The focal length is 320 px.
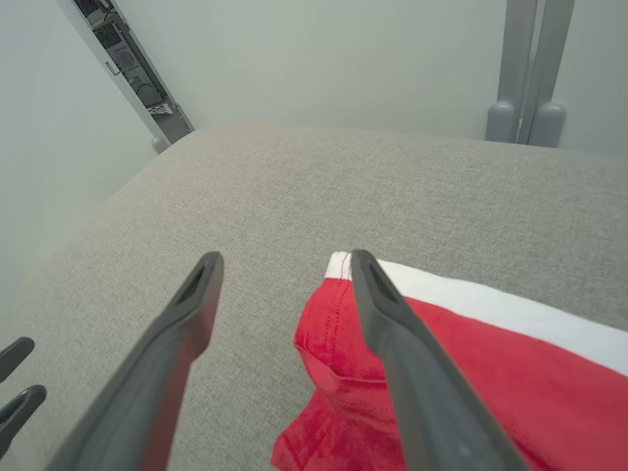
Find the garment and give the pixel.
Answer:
(477, 380)

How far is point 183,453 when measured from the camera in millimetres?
213

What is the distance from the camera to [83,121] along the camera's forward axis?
2.473 ft

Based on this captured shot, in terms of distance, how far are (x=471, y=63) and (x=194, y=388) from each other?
2.025 feet

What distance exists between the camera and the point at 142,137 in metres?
0.887

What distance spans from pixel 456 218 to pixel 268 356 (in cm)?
18.4

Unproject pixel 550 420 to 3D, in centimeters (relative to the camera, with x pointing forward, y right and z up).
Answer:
(13.9, 9.6, -7.5)

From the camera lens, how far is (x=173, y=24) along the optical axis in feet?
2.696

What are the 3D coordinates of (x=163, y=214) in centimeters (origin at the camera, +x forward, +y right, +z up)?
(40.2, -19.6, 2.8)

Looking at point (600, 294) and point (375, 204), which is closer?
point (600, 294)

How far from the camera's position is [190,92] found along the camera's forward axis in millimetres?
1010

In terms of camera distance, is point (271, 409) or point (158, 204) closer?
point (271, 409)

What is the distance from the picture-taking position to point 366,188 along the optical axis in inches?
12.84

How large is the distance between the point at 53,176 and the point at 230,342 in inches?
31.61

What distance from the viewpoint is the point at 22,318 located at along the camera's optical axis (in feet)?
1.219

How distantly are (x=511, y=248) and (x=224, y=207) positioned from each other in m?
0.275

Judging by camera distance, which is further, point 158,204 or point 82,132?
point 82,132

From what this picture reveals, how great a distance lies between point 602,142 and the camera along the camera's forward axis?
541 millimetres
